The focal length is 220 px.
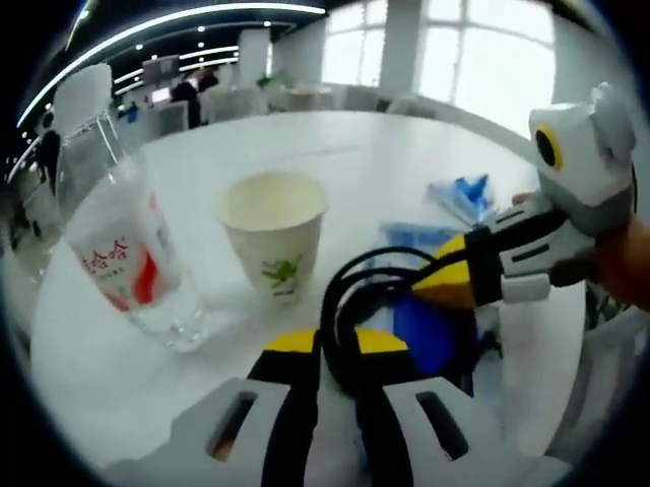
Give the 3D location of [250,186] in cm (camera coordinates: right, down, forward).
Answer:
(-5.6, -3.6, 13.5)

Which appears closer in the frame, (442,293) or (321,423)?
(321,423)

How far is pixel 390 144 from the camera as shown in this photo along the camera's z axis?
53.0 cm

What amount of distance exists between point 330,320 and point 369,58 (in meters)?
3.695

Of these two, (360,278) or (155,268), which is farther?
(360,278)

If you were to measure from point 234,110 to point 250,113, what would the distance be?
0.178m

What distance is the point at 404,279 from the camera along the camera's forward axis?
0.532ft

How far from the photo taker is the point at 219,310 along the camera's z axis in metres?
0.144

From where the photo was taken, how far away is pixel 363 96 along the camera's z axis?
202.5 cm

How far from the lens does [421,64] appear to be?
186.0cm

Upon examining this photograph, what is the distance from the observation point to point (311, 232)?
0.120 metres

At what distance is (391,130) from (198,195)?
26.82 inches

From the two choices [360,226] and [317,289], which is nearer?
[317,289]

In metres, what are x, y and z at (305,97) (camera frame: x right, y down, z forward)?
(-0.410, -2.061, 2.648)

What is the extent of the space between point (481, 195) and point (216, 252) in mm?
413

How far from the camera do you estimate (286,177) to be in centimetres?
14.6

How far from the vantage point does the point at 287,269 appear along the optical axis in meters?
0.128

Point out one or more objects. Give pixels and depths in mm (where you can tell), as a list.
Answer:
- sachet [462,193]: 263 mm
- coiled black cable [350,275]
- clear water bottle [122,254]
- round white table [335,142]: 487 mm
- paper cup [274,238]: 107 mm
